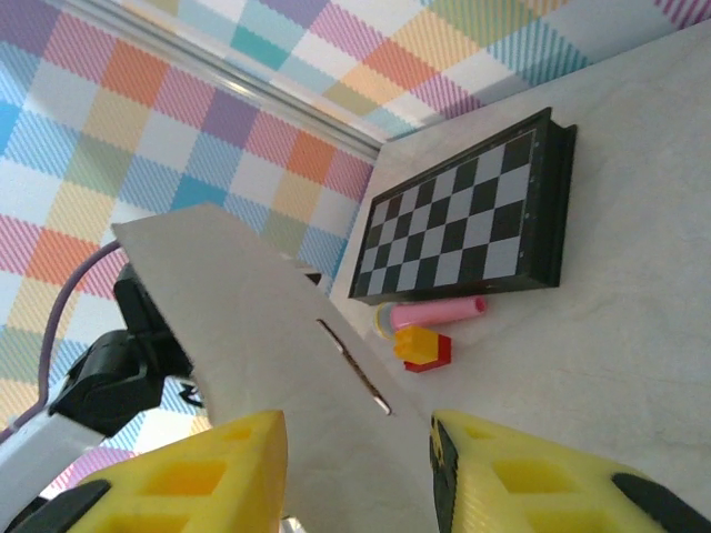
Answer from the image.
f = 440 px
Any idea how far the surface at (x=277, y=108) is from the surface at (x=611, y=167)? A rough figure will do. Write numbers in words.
six hundred forty-one millimetres
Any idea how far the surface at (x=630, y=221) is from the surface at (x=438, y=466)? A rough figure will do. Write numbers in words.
three hundred sixty-six millimetres
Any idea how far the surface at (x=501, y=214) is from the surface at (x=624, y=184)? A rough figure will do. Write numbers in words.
one hundred twelve millimetres
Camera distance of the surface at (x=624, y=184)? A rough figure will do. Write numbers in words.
three hundred eighty-three millimetres
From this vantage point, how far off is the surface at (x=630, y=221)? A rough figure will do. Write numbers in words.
three hundred sixty-seven millimetres
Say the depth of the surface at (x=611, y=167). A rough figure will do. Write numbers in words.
four hundred two millimetres
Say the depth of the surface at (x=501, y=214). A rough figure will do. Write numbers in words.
four hundred fifty-two millimetres
